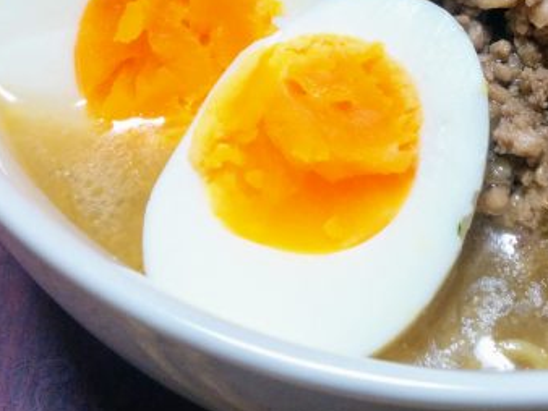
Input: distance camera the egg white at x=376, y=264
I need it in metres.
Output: It's about 0.234 m away.
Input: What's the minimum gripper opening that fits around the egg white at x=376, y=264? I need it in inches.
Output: I'd estimate 1.7 in.
